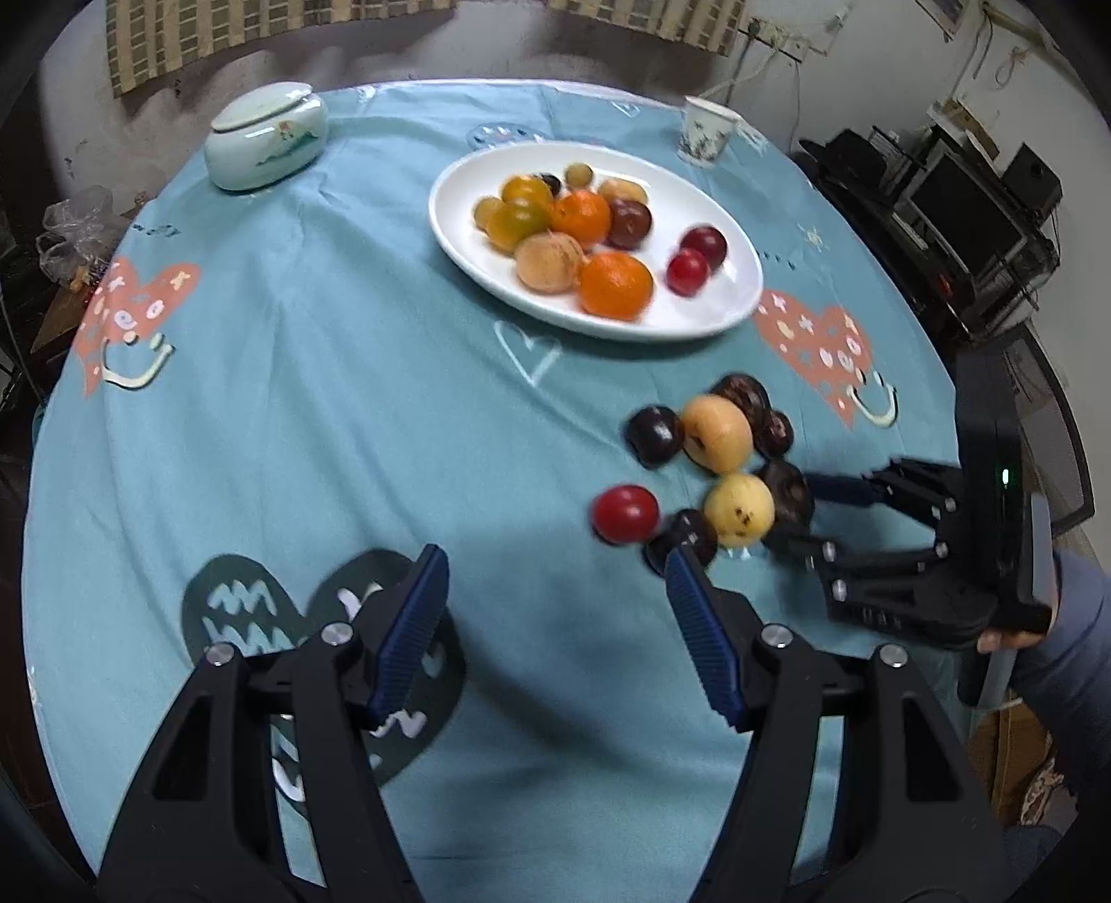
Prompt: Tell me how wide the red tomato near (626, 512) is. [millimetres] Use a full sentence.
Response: A grasp on the red tomato near (626, 512) requires a jaw opening of about 32 mm.

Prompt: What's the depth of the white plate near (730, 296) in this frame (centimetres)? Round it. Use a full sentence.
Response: From where the picture was taken, the white plate near (730, 296) is about 29 cm away.

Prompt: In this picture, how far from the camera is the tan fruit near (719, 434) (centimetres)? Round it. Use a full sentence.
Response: From where the picture was taken, the tan fruit near (719, 434) is about 21 cm away.

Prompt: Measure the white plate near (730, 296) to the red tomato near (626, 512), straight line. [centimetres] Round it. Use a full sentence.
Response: Taking depth into account, the white plate near (730, 296) and the red tomato near (626, 512) are 20 cm apart.

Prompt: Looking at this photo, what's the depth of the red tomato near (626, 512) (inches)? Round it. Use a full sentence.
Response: The red tomato near (626, 512) is at a depth of 8 in.

